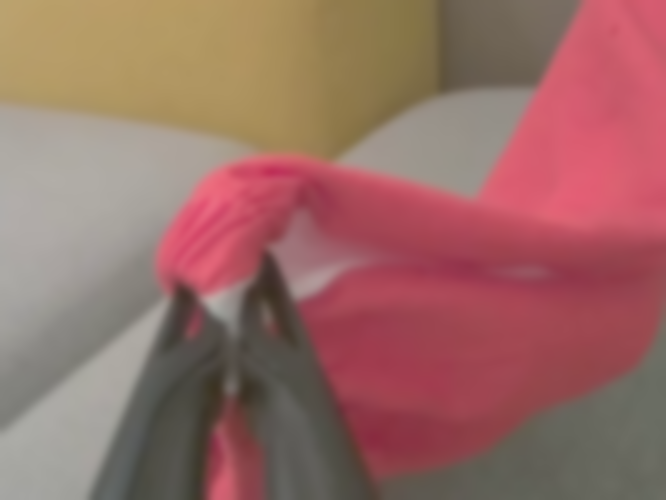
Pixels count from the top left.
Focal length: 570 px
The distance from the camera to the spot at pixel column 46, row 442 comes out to 12.4 inches.
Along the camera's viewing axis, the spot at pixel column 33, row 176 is 25.5 inches out.
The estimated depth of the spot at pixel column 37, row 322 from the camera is 18.5 inches.
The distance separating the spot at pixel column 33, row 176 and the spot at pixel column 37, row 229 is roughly 5.3 inches.
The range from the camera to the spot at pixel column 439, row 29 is 34.7 inches.
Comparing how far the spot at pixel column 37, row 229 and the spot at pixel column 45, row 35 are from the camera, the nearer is the spot at pixel column 37, row 229.
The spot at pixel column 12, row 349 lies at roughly 17.8 inches from the camera.
